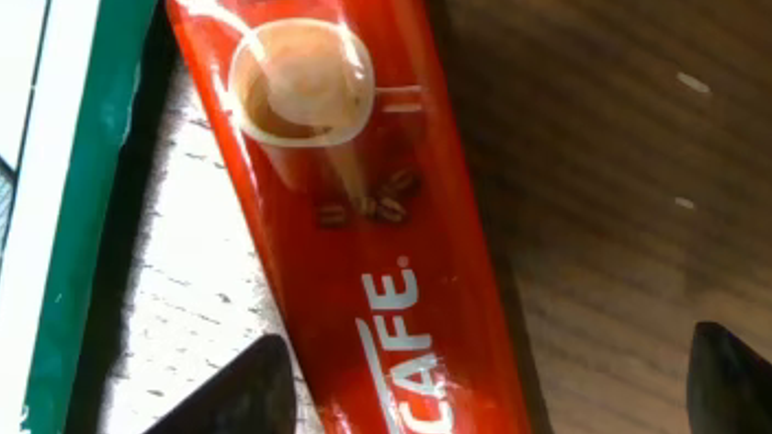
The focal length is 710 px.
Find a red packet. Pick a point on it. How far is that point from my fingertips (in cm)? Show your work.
Where the fingertips would meet: pixel (474, 393), depth ≈ 9.5 cm
Red packet: pixel (294, 5), depth ≈ 8.0 cm
Forward = object depth − fingertip depth = 8.0 − 9.5 = -1.5 cm
Right of the fingertips ≈ -2.0 cm
Down from the fingertips ≈ -4.9 cm
Total distance = √(forward² + right² + down²) = √((-1.5)² + (-2.0)² + (-4.9)²) = 5.5 cm
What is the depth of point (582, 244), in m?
0.104
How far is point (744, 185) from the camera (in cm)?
10.4
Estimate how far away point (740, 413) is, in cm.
7.6
